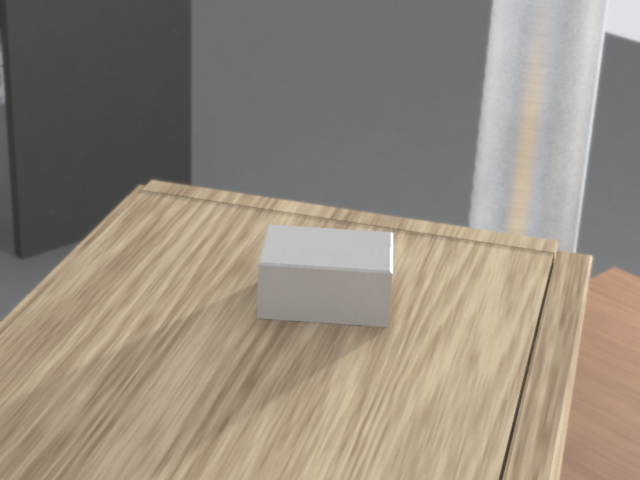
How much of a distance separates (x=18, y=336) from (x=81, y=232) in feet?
10.89

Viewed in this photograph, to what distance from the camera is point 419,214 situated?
13.066ft

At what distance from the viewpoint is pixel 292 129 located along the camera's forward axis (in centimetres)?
457.9

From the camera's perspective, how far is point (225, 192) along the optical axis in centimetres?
55.1

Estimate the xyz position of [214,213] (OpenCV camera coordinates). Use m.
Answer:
(-0.043, -0.011, 0.533)

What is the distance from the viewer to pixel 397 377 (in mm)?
425

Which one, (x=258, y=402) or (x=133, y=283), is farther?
(x=133, y=283)

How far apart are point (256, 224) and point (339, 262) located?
3.32 inches

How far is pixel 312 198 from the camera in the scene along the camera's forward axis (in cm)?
405.5

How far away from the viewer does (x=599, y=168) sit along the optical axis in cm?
437.8

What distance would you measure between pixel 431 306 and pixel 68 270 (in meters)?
0.13

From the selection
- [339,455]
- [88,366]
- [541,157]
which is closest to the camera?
[339,455]

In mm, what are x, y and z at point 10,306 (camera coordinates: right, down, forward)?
(-795, 171, 3362)

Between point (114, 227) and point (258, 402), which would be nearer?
point (258, 402)

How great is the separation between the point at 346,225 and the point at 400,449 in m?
0.15

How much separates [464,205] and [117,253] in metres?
3.60

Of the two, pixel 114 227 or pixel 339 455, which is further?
pixel 114 227

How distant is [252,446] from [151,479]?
0.03 metres

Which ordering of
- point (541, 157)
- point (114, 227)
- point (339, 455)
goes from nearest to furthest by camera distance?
point (339, 455), point (114, 227), point (541, 157)

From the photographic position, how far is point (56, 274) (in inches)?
18.87

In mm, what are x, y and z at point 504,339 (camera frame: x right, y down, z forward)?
(64, 34, 451)

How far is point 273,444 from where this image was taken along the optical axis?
0.39 metres

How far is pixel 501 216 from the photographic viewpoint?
81.6 centimetres
